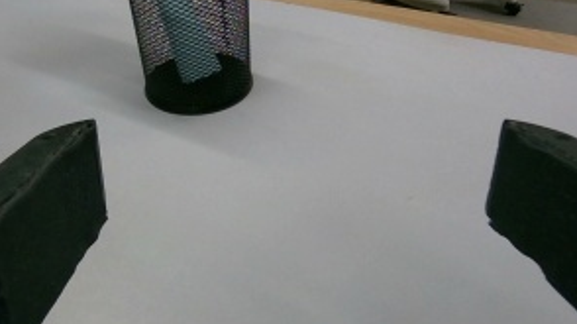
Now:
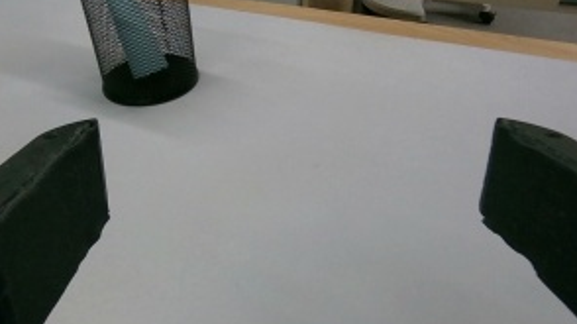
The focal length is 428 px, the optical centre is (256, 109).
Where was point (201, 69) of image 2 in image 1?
[255, 72]
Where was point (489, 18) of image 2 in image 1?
[515, 10]
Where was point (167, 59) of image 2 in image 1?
[221, 62]
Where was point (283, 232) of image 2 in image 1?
[384, 286]
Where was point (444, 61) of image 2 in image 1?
[528, 69]
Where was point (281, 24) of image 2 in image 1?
[333, 20]
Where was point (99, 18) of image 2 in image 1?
[145, 12]
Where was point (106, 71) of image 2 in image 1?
[150, 73]
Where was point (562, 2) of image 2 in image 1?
out of view
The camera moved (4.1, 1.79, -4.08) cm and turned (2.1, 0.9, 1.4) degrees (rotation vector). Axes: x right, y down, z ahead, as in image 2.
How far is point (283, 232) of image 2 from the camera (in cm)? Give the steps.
In image 1: (384, 286)
Lens distortion: small
Corrected for the turn = (384, 286) rotated by (-2.1, -0.9, -1.4) degrees = (383, 301)
Parallax in x = 383 − 283 = 100 px
Pixels from centre = 383 − 256 = 127 px
Depth = (focal length × move right − pixels from centre × move ahead) ÷ parallax = (428 × 4.1 − 127 × (-4.08)) ÷ 100 = (1754.8 − (-518.16)) ÷ 100 = 2272.96 ÷ 100 = 22.7 cm
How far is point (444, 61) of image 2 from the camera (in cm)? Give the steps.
In image 1: (528, 69)
Lens distortion: small
Corrected for the turn = (528, 69) rotated by (-2.1, -0.9, -1.4) degrees = (517, 79)
Parallax in x = 517 − 444 = 73 px
Pixels from centre = 517 − 256 = 261 px
Depth = (focal length × move right − pixels from centre × move ahead) ÷ parallax = (428 × 4.1 − 261 × (-4.08)) ÷ 73 = (1754.8 − (-1064.88)) ÷ 73 = 2819.68 ÷ 73 = 38.6 cm
